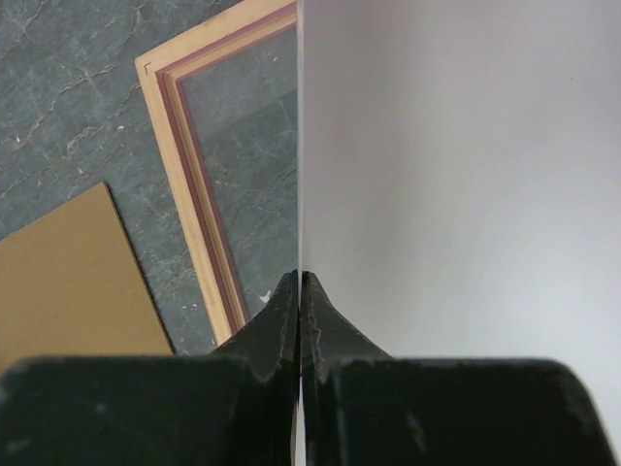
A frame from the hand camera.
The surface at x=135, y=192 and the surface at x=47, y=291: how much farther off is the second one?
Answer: Close to 0.054 m.
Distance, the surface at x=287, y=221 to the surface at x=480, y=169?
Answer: Estimated: 0.129 m.
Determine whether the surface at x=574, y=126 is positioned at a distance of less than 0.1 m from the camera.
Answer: No
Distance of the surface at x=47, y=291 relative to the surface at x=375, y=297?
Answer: My estimate is 0.319 m.
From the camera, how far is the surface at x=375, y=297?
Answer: That's 0.265 m.
